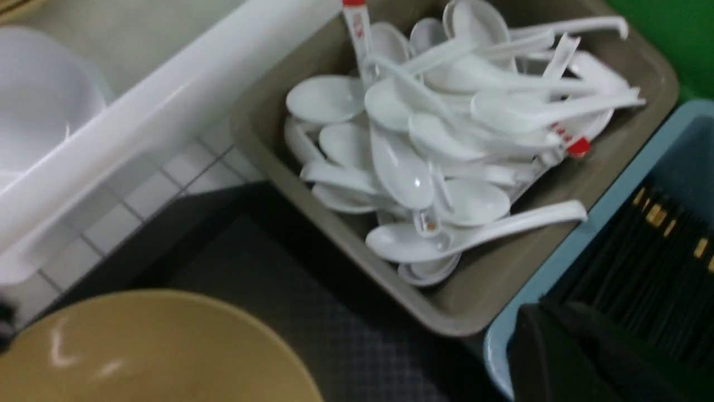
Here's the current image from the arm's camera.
The spoon at column 326, row 99 appears at a camera distance of 36.9 centimeters.
From one end to the other, the spoon at column 326, row 99 is roughly 5.7 centimeters.
